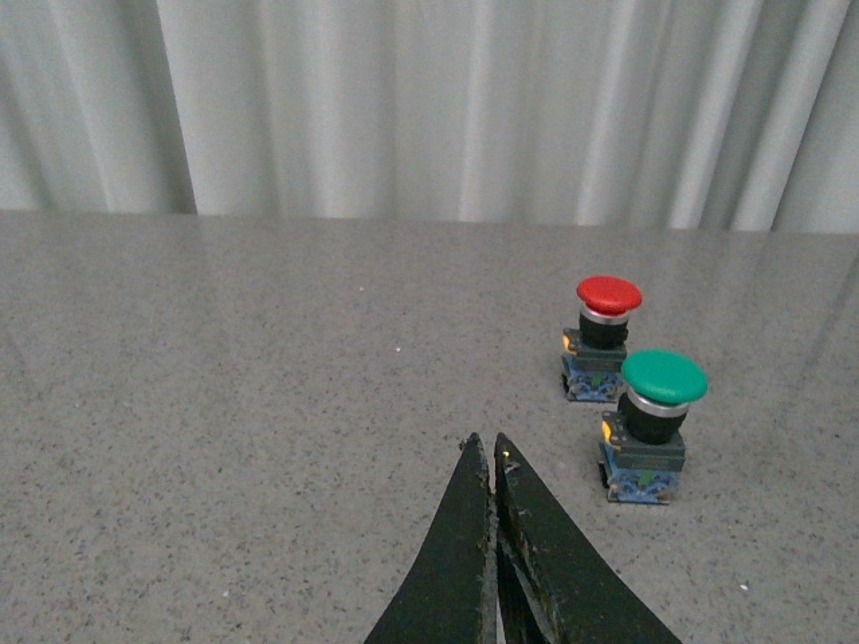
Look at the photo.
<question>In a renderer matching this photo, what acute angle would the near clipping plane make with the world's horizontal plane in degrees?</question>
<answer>61°</answer>
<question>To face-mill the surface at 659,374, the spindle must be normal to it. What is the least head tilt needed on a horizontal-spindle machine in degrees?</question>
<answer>84°</answer>
